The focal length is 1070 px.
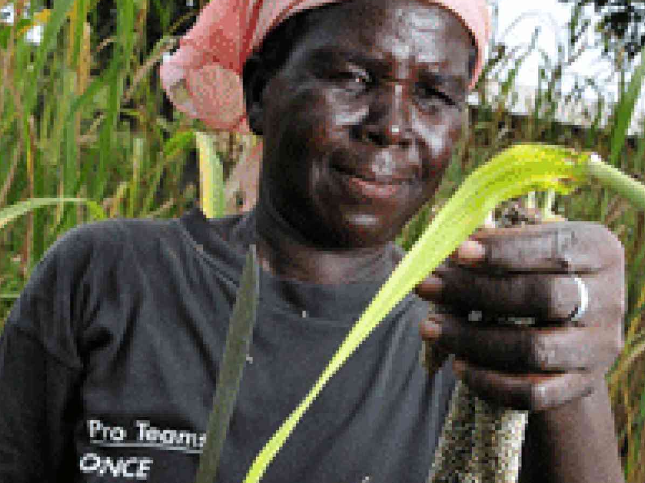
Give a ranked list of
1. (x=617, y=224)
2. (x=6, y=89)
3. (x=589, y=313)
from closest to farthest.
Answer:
(x=589, y=313) < (x=6, y=89) < (x=617, y=224)

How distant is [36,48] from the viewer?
59.2 inches

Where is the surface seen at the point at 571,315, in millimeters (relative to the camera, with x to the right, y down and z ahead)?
(135, 40, 580)

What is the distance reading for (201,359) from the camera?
3.62 feet

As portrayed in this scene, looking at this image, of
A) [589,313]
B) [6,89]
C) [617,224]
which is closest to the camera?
[589,313]

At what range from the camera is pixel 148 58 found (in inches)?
62.0

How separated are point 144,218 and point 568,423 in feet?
2.52

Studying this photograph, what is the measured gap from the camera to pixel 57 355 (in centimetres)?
108

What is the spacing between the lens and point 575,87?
7.26ft

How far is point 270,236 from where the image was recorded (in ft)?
3.80

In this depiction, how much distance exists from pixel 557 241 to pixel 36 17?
0.98 meters

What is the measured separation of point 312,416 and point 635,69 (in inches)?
26.0

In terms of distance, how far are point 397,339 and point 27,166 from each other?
1.83 ft

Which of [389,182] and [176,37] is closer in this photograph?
[389,182]

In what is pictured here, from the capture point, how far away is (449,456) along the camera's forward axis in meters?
0.60

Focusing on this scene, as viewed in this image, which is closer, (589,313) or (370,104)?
(589,313)

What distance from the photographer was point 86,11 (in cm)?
134

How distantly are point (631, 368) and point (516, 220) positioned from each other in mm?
1231

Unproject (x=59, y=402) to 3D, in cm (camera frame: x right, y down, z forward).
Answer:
(-27, 17, 109)

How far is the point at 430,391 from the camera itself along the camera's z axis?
116 cm

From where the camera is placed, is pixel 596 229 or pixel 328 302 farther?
pixel 328 302

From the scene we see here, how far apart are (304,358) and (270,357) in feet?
0.12

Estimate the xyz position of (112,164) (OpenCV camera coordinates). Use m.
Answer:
(-0.34, -0.13, 1.74)
